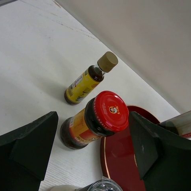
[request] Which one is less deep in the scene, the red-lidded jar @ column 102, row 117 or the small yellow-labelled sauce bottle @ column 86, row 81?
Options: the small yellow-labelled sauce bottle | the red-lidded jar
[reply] the red-lidded jar
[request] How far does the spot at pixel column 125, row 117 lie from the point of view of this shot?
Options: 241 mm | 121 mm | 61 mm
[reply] 241 mm
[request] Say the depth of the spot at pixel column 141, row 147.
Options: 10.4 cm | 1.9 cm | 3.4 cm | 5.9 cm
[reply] 10.4 cm
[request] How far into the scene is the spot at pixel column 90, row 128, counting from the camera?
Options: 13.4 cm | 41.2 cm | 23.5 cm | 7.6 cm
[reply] 23.5 cm
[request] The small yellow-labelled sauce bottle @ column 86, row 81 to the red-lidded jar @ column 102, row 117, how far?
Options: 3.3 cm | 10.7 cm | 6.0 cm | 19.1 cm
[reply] 10.7 cm
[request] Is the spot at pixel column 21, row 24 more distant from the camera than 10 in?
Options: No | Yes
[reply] Yes
